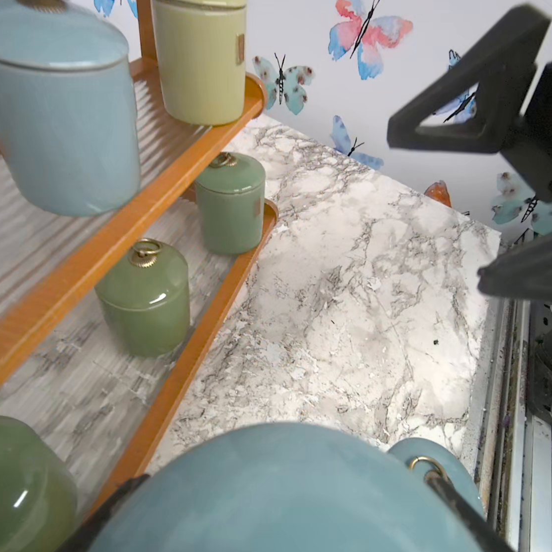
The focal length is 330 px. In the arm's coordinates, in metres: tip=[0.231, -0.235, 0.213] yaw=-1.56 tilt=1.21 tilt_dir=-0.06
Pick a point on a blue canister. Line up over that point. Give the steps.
Blue canister: at (43, 54)
Going straight down, the gripper lands at: (278, 491)
Error right in the picture: about -0.117 m
Error up in the picture: about 0.155 m
Picture right, in the arm's axes = (cos(yaw), sin(yaw)) = (cos(-1.56), sin(-1.56)) = (0.011, -1.000)
Picture up, in the arm's axes = (-sin(yaw), cos(yaw)) = (1.000, 0.011)
Move = error right * picture right + error up * picture up = -0.117 * (0.011, -1.000) + 0.155 * (1.000, 0.011) = (0.154, 0.119) m
New position = tip + move = (0.231, -0.235) + (0.154, 0.119) = (0.385, -0.116) m
Distance to move = sqrt(0.154^2 + 0.119^2) = 0.195 m
Lined up already (within 0.02 m)? 0.195 >= 0.02, so no
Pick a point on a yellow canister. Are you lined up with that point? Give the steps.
Yellow canister: at (199, 26)
Going straight down, the gripper lands at: (278, 491)
Error right in the picture: about -0.066 m
Error up in the picture: about 0.284 m
Picture right, in the arm's axes = (cos(yaw), sin(yaw)) = (cos(-1.56), sin(-1.56)) = (0.011, -1.000)
Picture up, in the arm's axes = (-sin(yaw), cos(yaw)) = (1.000, 0.011)
Move = error right * picture right + error up * picture up = -0.066 * (0.011, -1.000) + 0.284 * (1.000, 0.011) = (0.283, 0.069) m
New position = tip + move = (0.231, -0.235) + (0.283, 0.069) = (0.514, -0.166) m
Distance to move = sqrt(0.283^2 + 0.069^2) = 0.291 m
Lined up (within 0.02 m)? 0.291 >= 0.02, so no
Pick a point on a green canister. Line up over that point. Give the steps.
Green canister: at (142, 291)
Going straight down, the gripper lands at: (278, 491)
Error right in the picture: about -0.088 m
Error up in the picture: about 0.157 m
Picture right, in the arm's axes = (cos(yaw), sin(yaw)) = (cos(-1.56), sin(-1.56)) = (0.011, -1.000)
Picture up, in the arm's axes = (-sin(yaw), cos(yaw)) = (1.000, 0.011)
Move = error right * picture right + error up * picture up = -0.088 * (0.011, -1.000) + 0.157 * (1.000, 0.011) = (0.156, 0.090) m
New position = tip + move = (0.231, -0.235) + (0.156, 0.090) = (0.387, -0.145) m
Distance to move = sqrt(0.156^2 + 0.090^2) = 0.180 m
Lined up already (within 0.02 m)? 0.180 >= 0.02, so no
